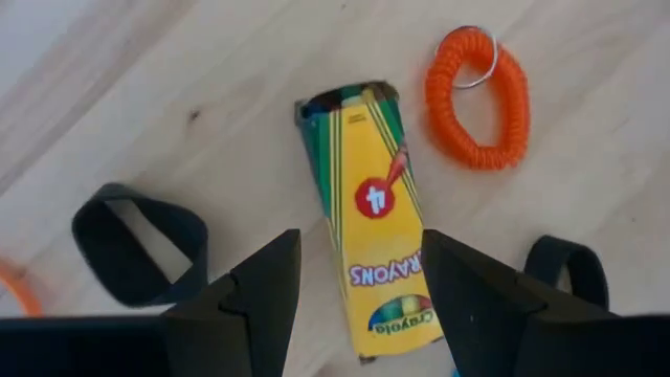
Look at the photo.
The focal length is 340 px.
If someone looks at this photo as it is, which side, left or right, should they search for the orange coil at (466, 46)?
right

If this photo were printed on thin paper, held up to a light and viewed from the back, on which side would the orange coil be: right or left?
left

